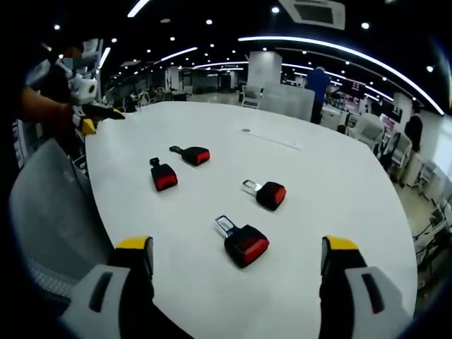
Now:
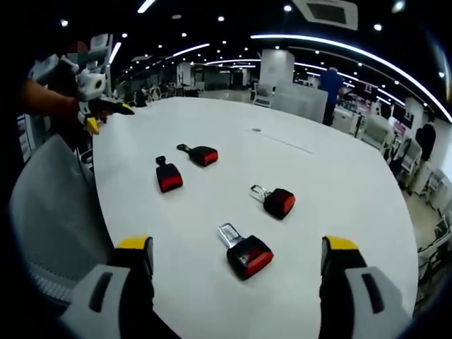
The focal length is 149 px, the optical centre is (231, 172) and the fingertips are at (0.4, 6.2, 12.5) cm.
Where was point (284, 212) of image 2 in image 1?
[276, 203]
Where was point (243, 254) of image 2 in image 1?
[240, 242]
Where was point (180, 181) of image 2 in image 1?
[175, 179]
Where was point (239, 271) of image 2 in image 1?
[237, 259]
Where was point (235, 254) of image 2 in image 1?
[232, 243]
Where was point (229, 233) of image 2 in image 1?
[224, 224]
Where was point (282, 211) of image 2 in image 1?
[274, 202]
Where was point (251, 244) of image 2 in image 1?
[247, 233]
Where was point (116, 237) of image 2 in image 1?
[115, 238]
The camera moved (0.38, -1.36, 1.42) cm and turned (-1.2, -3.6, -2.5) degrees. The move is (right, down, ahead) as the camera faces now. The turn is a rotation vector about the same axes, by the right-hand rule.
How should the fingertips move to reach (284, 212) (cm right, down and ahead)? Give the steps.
Same point in image 1: (276, 203)
Lens distortion: small
With the camera's turn undone = (276, 203) rotated by (1.2, 3.6, 2.5) degrees = (285, 203)
Parallax in y = 203 − 212 = -9 px, too small to triangulate
Depth by eye ≈ 22.9 cm
Right of the camera ≈ 8.7 cm
Down from the camera ≈ 6.5 cm
From the fingertips = (right, down, depth) − fingertips = (8.7, 6.5, 22.9) − (0.4, 6.2, 12.5) = (8.3, 0.3, 10.4) cm
Between the fingers? no
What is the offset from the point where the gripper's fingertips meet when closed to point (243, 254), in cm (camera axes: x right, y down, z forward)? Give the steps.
Same point in image 1: (240, 242)
Lens distortion: too large to triangulate
Depth by eye ≈ 16.3 cm
Right of the camera ≈ 1.5 cm
Down from the camera ≈ 10.1 cm
From the fingertips = (right, down, depth) − fingertips = (1.5, 10.1, 16.3) − (0.4, 6.2, 12.5) = (1.1, 3.9, 3.8) cm
Between the fingers? no
